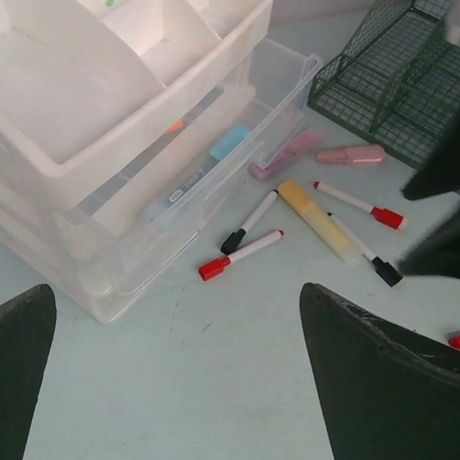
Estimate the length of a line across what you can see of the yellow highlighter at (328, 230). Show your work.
Actual size ≈ 11.4 cm
Endpoints: (283, 183), (355, 257)
Size in the image = sqrt((355 - 283)^2 + (257 - 183)^2) = 103 px
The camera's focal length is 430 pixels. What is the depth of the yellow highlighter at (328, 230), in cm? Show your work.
Distance = focal length * actual size / size in the image = 430 * 11.4 / 103 = 47.6 cm
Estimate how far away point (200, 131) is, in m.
0.369
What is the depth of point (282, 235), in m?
0.474
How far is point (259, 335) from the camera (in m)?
0.422
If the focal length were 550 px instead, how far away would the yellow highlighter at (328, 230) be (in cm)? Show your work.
Distance = focal length * actual size / size in the image = 550 * 11.4 / 103 = 60.9 cm
